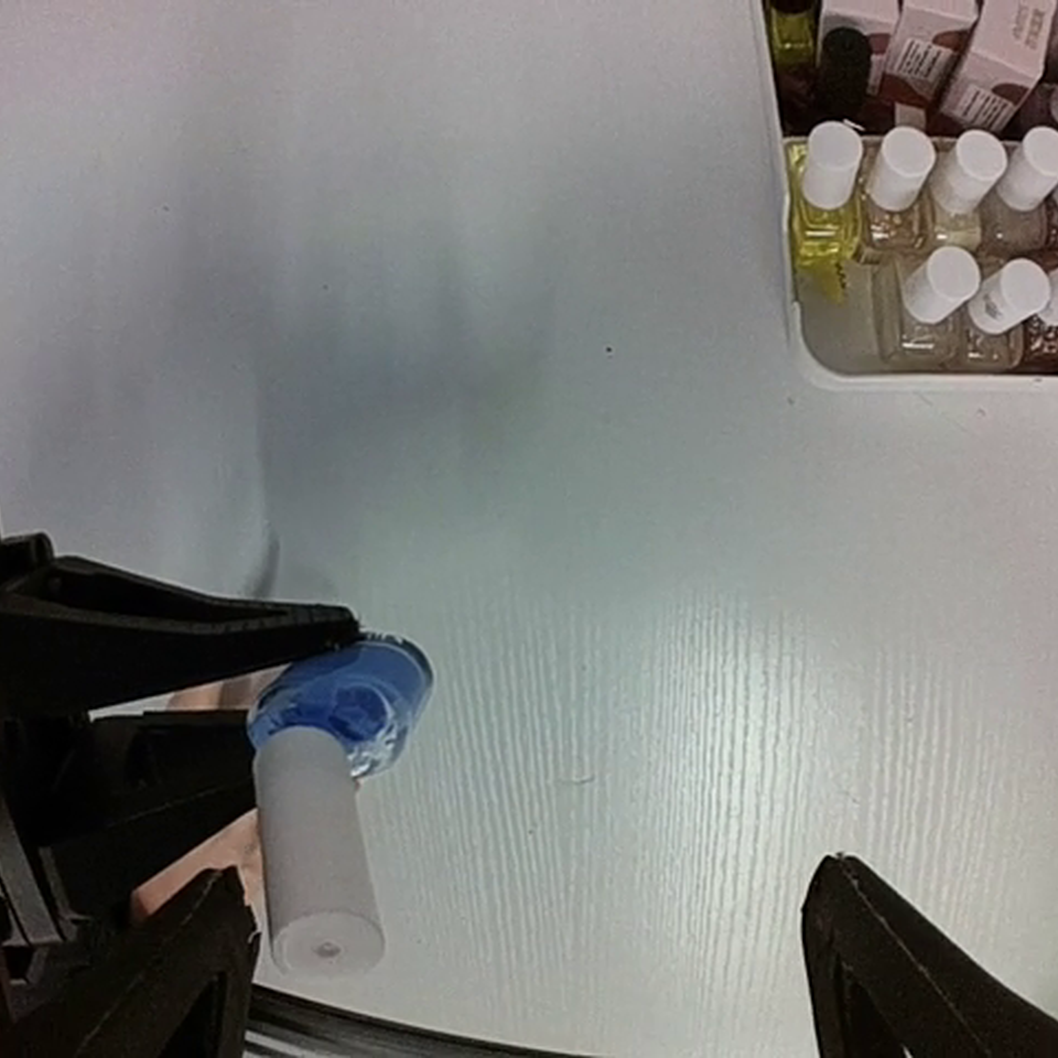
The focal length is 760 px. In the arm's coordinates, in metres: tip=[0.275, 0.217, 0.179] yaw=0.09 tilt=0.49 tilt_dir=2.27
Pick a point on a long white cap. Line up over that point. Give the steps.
Long white cap: pixel (836, 148)
Where the gripper would land: (671, 639)
Offset right in the picture ≈ 0.058 m
Offset up in the picture ≈ 0.148 m
Picture right, in the arm's axes = (cos(yaw), sin(yaw)) = (cos(0.09), sin(0.09)) = (0.996, 0.090)
Picture up, in the arm's axes = (-sin(yaw), cos(yaw)) = (-0.090, 0.996)
Move = offset right * picture right + offset up * picture up = 0.058 * (0.996, 0.090) + 0.148 * (-0.090, 0.996) = (0.044, 0.153) m
New position = tip + move = (0.275, 0.217) + (0.044, 0.153) = (0.319, 0.370) m
Distance to move = sqrt(0.044^2 + 0.153^2) = 0.159 m
Lined up already (within 0.02 m)? 0.159 >= 0.02, so no
